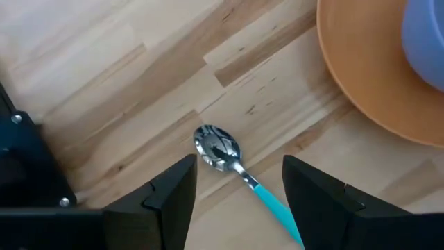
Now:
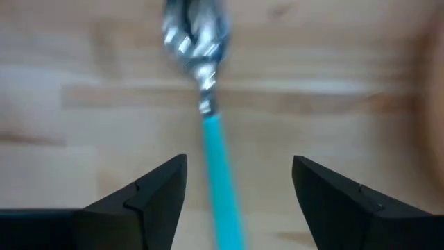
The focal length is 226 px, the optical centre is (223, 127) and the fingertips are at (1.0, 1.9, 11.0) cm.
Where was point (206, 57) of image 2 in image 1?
[232, 156]
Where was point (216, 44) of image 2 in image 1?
[232, 148]
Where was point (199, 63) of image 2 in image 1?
[230, 160]
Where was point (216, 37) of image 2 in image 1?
[231, 145]
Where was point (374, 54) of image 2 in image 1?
[313, 94]
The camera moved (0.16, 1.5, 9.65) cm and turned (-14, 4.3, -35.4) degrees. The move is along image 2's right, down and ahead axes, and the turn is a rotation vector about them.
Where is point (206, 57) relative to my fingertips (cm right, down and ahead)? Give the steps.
Match in image 1: (232, 156)
Lens distortion: small
Without the rotation = (232, 156) rotated by (14, -4.3, 35.4) degrees = (214, 99)
Disparity in y = 99 - 57 = 42 px
Pixels from centre = 99 - 127 = -28 px
Depth = (focal length · move down - pixels from centre · move ahead) / disparity = (226 · 1.5 - (-28) · 9.65) / 42 = (339 - (-270.2)) / 42 = 609.2 / 42 = 14.5 cm
Right of the camera = (x - centre x) · depth / focal length = (206 - 223) · 14.5 / 226 = -1.1 cm
Down from the camera = (y - centre y) · depth / focal length = (57 - 127) · 14.5 / 226 = -4.5 cm
Offset = (right, down, depth) - fingertips = (-1.1, -4.5, 14.5) - (1.0, 1.9, 11.0) = (-2.1, -6.4, 3.5) cm
Would the fingertips close on that exact spot? no
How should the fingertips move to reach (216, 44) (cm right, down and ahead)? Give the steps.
Match in image 1: (232, 148)
Lens distortion: small
Without the rotation = (232, 148) rotated by (14, -4.3, 35.4) degrees = (219, 92)
Disparity in y = 92 - 44 = 48 px
Pixels from centre = 92 - 127 = -35 px
Depth = (focal length · move down - pixels from centre · move ahead) / disparity = (226 · 1.5 - (-35) · 9.65) / 48 = (339 - (-337.75)) / 48 = 676.75 / 48 = 14.1 cm
Right of the camera = (x - centre x) · depth / focal length = (216 - 223) · 14.1 / 226 = -0.4 cm
Down from the camera = (y - centre y) · depth / focal length = (44 - 127) · 14.1 / 226 = -5.2 cm
Offset = (right, down, depth) - fingertips = (-0.4, -5.2, 14.1) - (1.0, 1.9, 11.0) = (-1.4, -7.1, 3.1) cm
Would the fingertips close on that exact spot? no
